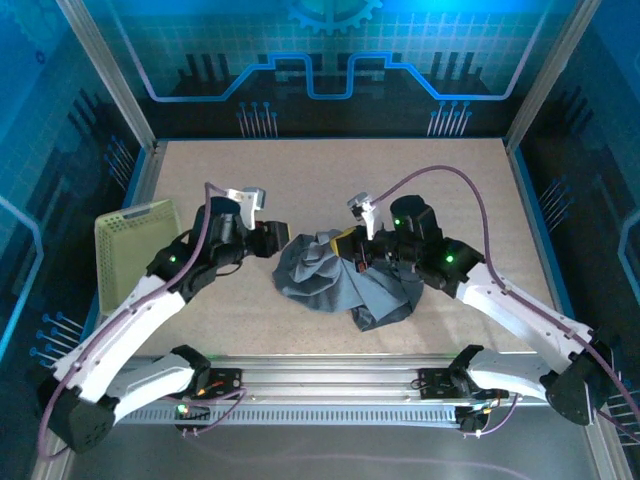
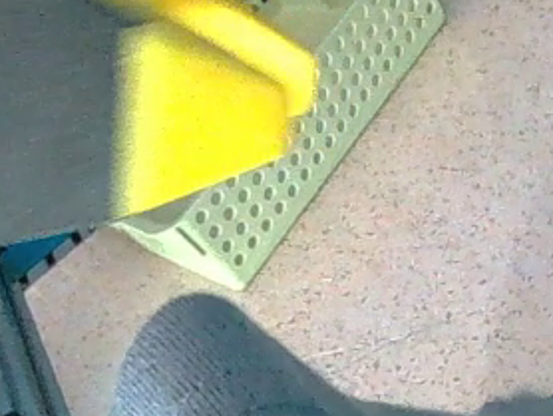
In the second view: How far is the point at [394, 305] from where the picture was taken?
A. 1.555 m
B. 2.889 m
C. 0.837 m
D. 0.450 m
D
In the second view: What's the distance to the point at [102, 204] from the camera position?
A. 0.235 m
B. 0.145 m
B
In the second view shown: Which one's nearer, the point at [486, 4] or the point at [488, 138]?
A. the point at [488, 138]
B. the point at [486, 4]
A
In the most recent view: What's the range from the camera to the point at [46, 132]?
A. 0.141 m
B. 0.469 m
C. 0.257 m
A
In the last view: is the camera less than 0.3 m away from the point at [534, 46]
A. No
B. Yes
A
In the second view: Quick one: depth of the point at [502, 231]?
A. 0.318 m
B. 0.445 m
B
